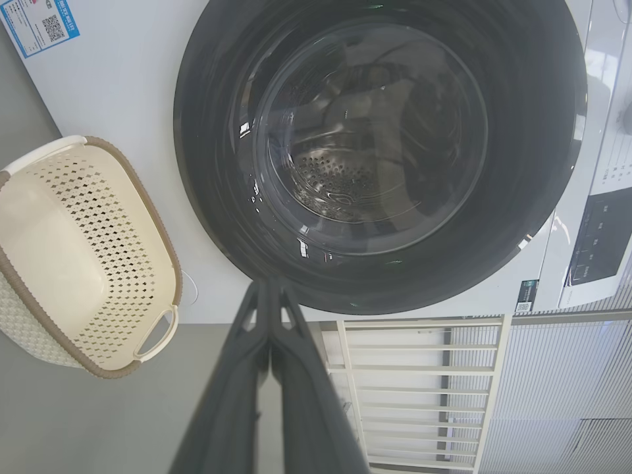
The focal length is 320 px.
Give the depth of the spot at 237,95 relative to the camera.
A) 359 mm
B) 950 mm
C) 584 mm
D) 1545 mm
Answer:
A) 359 mm
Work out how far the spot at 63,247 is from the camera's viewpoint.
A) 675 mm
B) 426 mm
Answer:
B) 426 mm
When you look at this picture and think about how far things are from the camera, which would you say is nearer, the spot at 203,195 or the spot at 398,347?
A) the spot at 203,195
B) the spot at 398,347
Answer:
A) the spot at 203,195
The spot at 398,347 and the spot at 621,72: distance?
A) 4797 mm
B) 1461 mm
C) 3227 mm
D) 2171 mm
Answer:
B) 1461 mm
